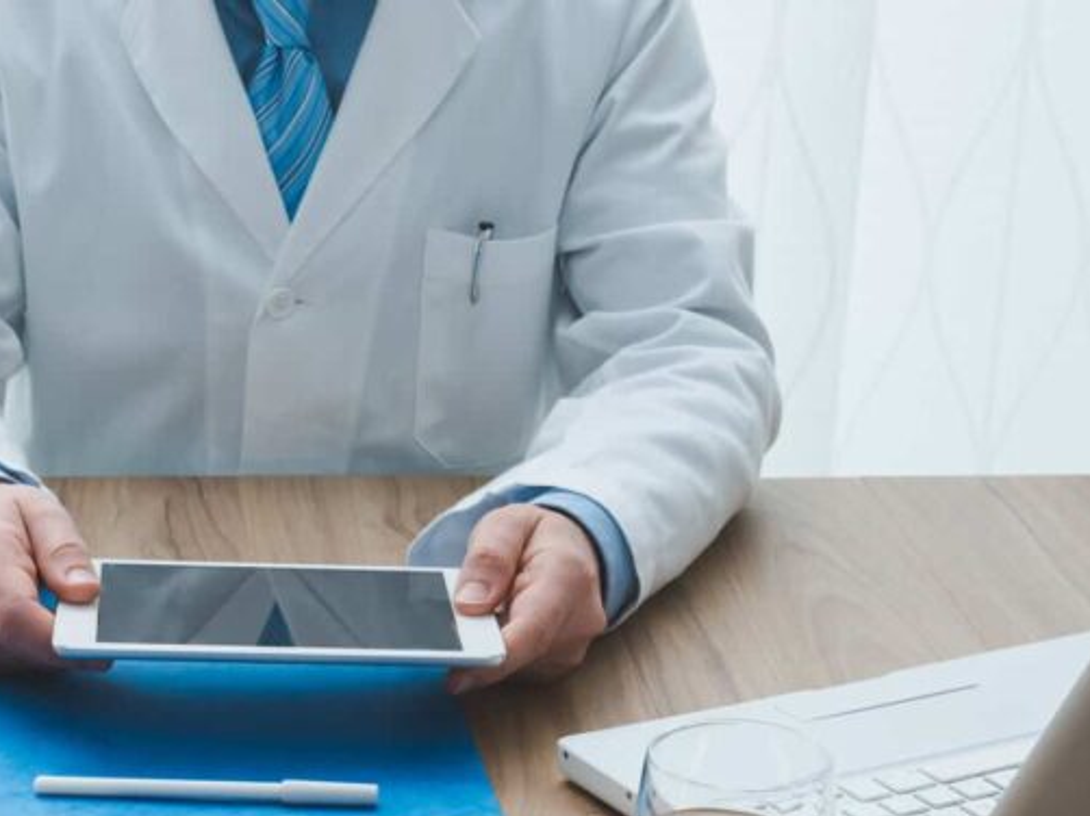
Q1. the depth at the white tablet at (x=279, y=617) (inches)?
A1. Roughly 53.0 inches.

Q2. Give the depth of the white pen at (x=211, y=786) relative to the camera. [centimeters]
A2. It's about 126.3 centimeters away.

